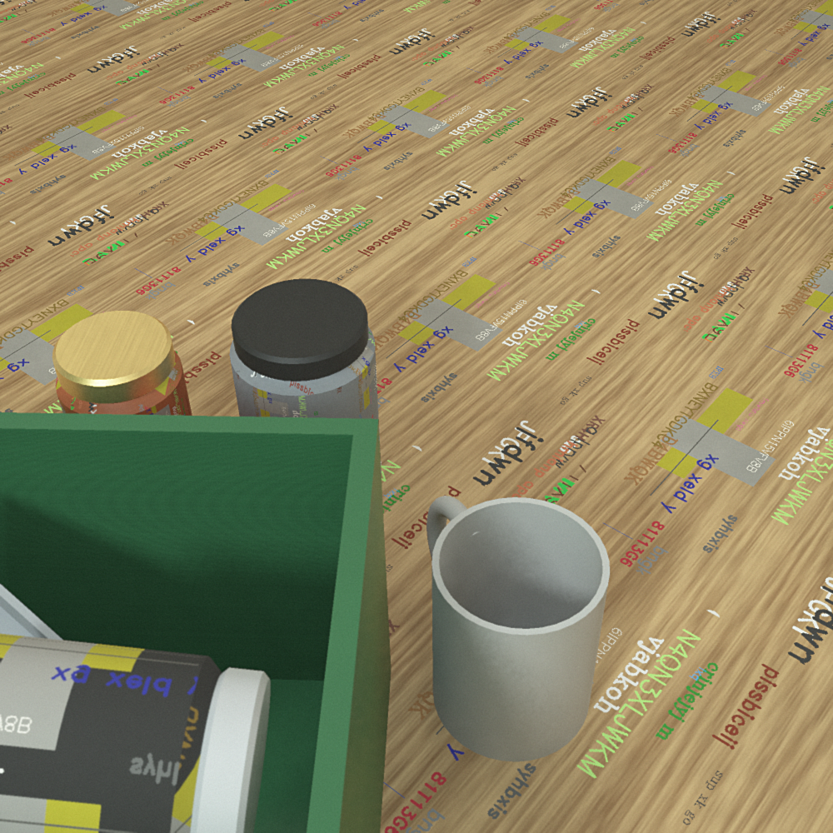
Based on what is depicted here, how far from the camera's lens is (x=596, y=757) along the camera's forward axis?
1.744 ft

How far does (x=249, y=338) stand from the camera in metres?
0.568

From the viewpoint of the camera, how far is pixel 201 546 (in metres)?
0.496

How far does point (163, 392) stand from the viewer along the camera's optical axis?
0.555 metres

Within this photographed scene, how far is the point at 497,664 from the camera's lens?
0.481 m

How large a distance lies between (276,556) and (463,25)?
758mm

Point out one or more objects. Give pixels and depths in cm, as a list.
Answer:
- mug [520, 587]: 55.9 cm

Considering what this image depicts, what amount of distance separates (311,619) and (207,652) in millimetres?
59

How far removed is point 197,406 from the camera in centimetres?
71.2

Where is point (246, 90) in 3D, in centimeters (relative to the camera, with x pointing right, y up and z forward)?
(-15.1, 28.9, 101.7)

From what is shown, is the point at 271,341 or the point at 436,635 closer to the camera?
the point at 436,635

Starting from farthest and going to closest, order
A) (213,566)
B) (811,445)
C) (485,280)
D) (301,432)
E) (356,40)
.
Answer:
(356,40)
(485,280)
(811,445)
(213,566)
(301,432)

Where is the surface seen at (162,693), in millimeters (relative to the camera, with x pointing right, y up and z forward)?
(-75, -81, 338)

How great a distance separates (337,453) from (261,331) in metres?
0.139

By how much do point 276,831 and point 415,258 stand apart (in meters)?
0.440

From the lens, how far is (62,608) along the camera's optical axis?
0.530m

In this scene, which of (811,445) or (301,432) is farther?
(811,445)

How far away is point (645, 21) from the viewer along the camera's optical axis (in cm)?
110.9
